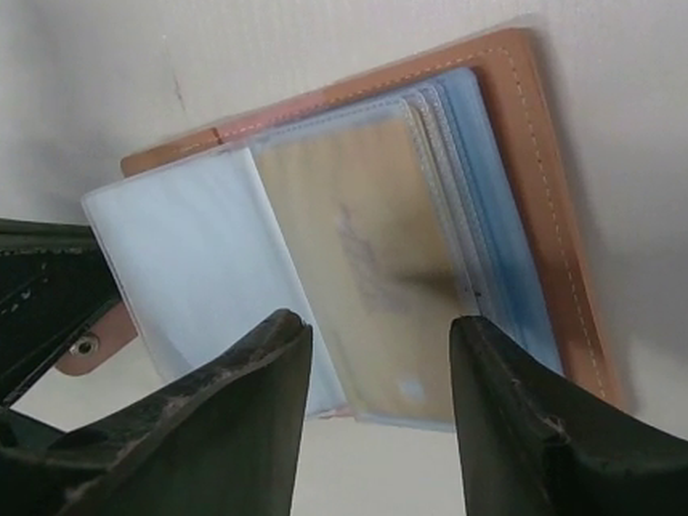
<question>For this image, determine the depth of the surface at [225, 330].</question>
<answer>About 8.3 in.</answer>
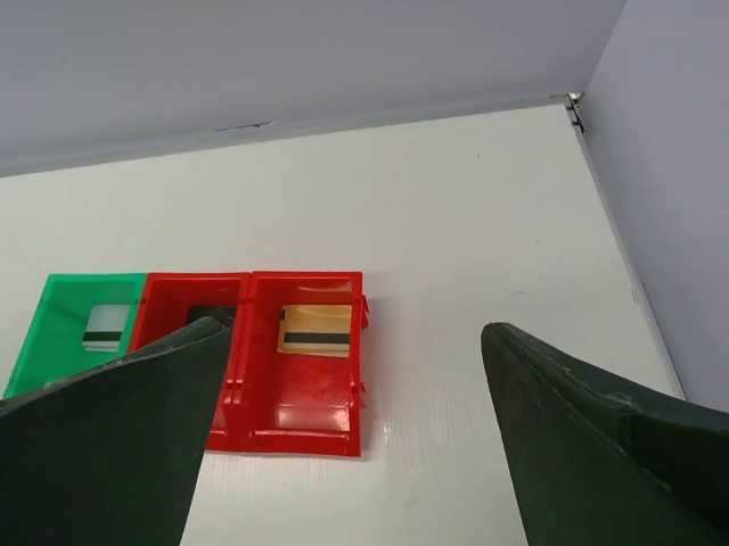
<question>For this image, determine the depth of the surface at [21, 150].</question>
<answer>About 26.2 in.</answer>
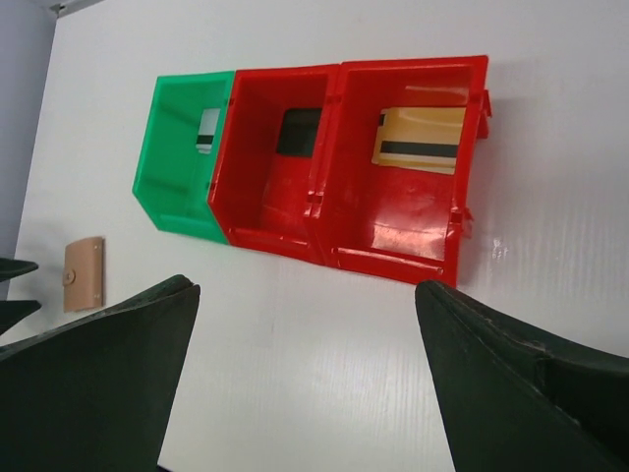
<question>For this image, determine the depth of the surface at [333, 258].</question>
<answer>About 13.9 in.</answer>
